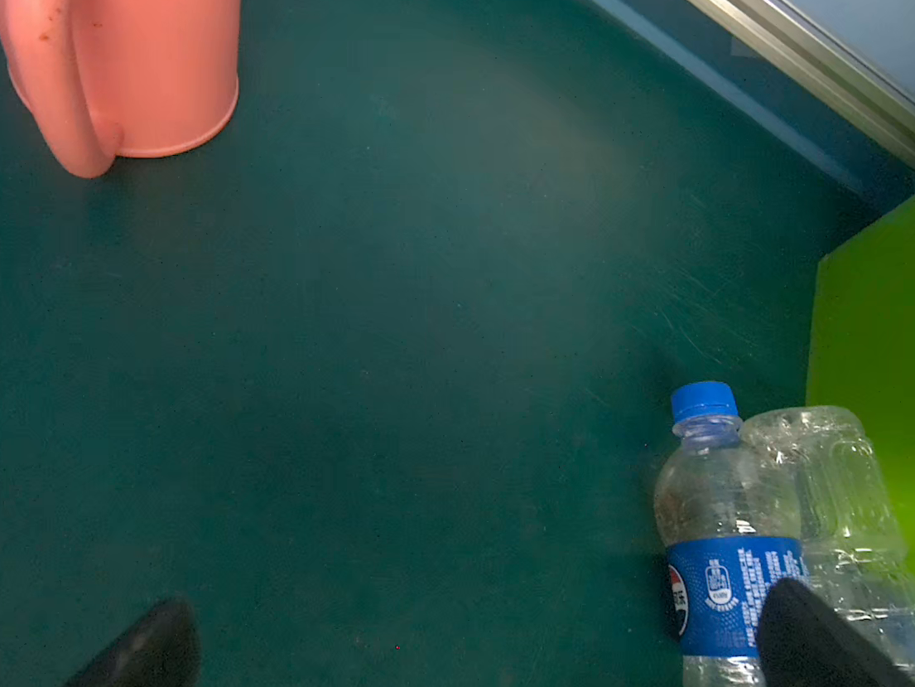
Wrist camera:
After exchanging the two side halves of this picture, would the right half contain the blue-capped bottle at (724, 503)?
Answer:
No.
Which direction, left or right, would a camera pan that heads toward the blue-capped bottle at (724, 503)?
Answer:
Right.
